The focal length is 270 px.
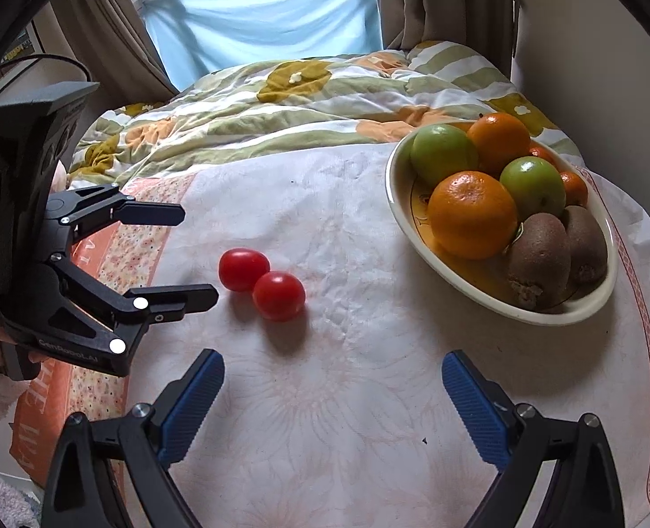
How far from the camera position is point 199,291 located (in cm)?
13.6

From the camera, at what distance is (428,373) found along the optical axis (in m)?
0.14

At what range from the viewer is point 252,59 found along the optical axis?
3.518 feet

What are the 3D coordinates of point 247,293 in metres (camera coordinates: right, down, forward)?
(-0.055, 0.020, 0.187)

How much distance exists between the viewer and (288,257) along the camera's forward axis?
196 millimetres

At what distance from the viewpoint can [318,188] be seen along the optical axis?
229mm

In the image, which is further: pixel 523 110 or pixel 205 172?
pixel 523 110

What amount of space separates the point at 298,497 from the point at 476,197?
19.9 centimetres

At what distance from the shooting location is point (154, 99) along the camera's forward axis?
3.508ft

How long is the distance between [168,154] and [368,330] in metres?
0.82

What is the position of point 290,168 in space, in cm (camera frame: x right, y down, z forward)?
(-3.3, -9.3, 25.2)

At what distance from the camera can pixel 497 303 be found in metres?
0.12

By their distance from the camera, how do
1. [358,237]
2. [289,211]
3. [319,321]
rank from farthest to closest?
[289,211] > [358,237] > [319,321]

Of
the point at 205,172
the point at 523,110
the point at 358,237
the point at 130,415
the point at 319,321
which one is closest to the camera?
the point at 130,415

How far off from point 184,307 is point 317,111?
2.226ft

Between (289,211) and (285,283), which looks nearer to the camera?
(285,283)

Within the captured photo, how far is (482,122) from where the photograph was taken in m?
0.17

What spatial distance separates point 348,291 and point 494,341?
100 millimetres

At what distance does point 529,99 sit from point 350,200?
4.000 ft

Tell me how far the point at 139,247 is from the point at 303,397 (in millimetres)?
227

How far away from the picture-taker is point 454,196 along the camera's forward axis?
0.14 meters

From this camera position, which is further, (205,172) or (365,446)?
(205,172)

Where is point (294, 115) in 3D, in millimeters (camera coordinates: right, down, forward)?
(-83, -393, 639)
